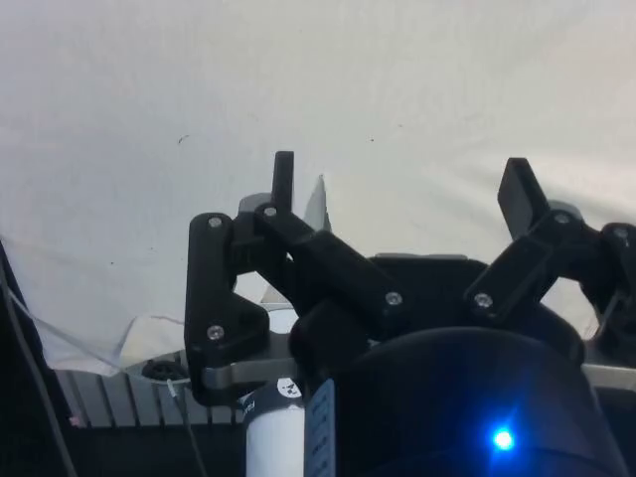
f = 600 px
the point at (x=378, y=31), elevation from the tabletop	0.0 centimeters
